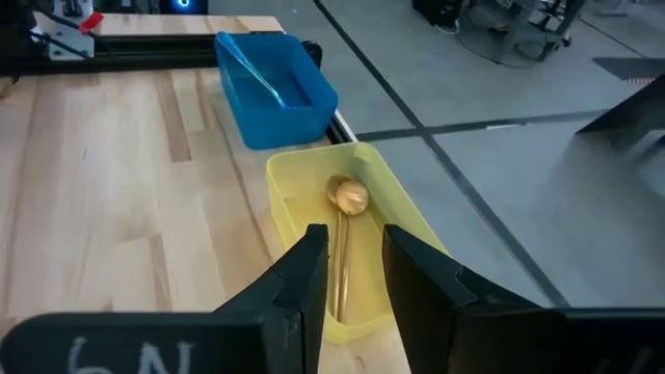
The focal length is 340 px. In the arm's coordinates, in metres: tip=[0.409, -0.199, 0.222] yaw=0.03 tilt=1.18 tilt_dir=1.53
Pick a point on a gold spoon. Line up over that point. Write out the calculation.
Gold spoon: pixel (353, 198)
Going straight down, the gripper lands: below the image
Gap right in the image ≈ 0.050 m
Gap up in the image ≈ 0.201 m
Image right, in the arm's axes = (cos(yaw), sin(yaw)) = (cos(0.03), sin(0.03)) = (1.000, 0.030)
Image up, in the arm's axes = (-sin(yaw), cos(yaw)) = (-0.030, 1.000)
Move = gap right * image right + gap up * image up = 0.050 * (1.000, 0.030) + 0.201 * (-0.030, 1.000) = (0.044, 0.203) m
Target = tip + move = (0.409, -0.199) + (0.044, 0.203) = (0.453, 0.004) m
Length of the move = sqrt(0.044^2 + 0.203^2) = 0.208 m
Lined up before the move (within 0.02 m)? 0.208 >= 0.02, so no
